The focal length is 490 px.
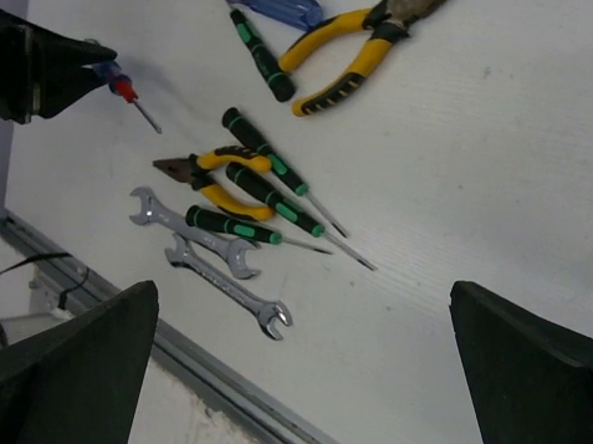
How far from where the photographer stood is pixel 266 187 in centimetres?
37.4

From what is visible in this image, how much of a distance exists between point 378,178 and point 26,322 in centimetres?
40.7

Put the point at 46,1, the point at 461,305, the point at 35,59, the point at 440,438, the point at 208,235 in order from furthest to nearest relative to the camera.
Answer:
1. the point at 46,1
2. the point at 208,235
3. the point at 35,59
4. the point at 440,438
5. the point at 461,305

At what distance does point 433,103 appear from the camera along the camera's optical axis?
0.30m

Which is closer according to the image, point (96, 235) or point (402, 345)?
point (402, 345)

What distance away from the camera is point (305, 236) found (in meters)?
0.36

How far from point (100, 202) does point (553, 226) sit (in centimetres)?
46.5

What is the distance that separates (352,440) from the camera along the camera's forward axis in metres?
0.34

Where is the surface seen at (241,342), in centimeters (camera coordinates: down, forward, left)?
(10.0, 40.9, 4.5)

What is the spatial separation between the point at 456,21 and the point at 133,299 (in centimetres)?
25.5

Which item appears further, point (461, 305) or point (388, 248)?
point (388, 248)

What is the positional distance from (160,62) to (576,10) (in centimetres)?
36.4

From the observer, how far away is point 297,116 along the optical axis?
0.36 meters

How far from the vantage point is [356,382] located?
338mm

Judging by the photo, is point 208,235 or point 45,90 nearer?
point 45,90

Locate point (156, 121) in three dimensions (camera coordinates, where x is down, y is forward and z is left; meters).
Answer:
(-0.099, 0.483, 0.138)

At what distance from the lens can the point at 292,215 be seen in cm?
35.7

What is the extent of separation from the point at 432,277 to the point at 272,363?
0.15 metres

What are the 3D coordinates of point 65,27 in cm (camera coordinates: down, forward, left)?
(-24.0, 60.3, 28.6)

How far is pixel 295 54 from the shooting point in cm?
35.4

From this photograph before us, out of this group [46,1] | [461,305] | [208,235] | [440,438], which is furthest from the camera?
[46,1]

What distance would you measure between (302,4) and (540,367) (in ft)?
1.06

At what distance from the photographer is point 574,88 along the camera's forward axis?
25.0cm
